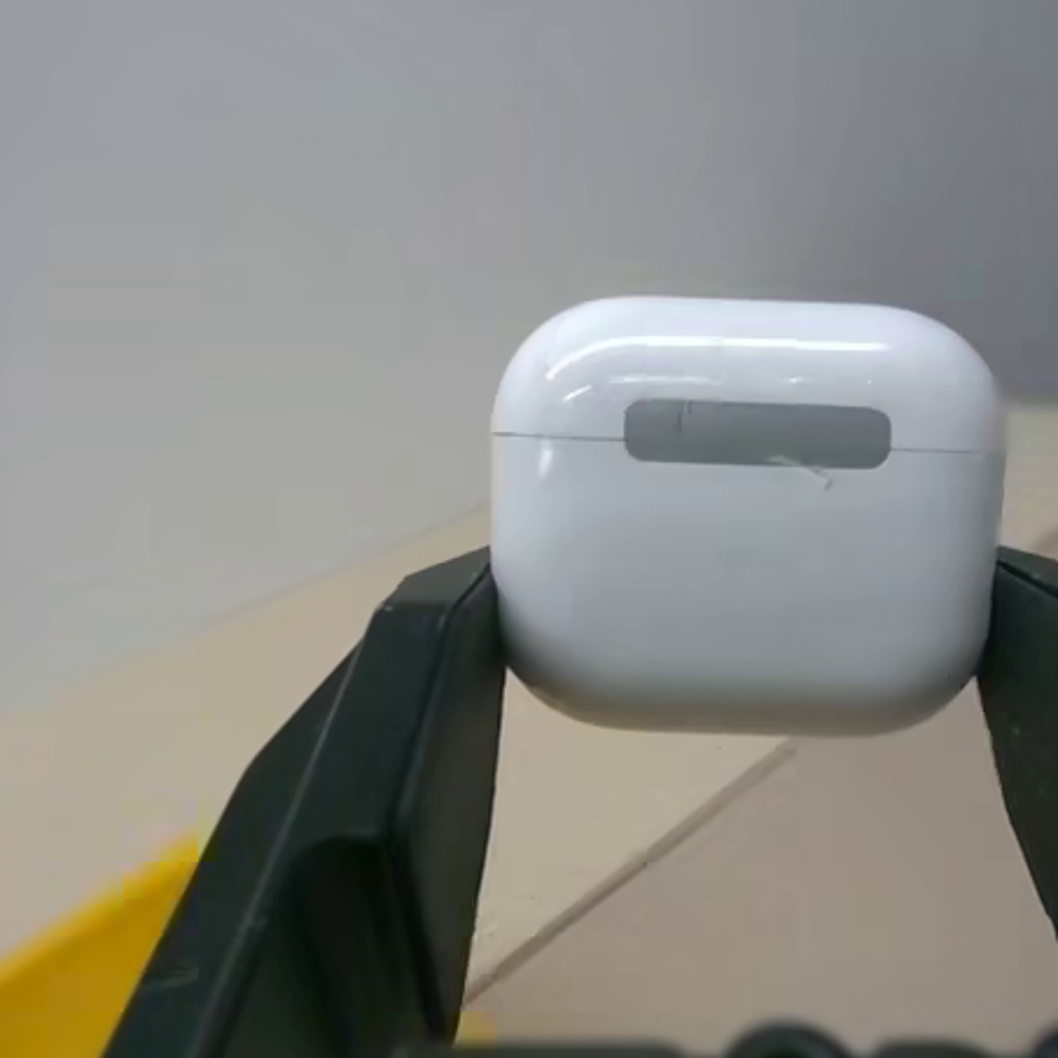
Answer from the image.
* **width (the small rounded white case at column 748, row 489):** 5 cm.
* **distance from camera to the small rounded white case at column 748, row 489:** 8 cm.
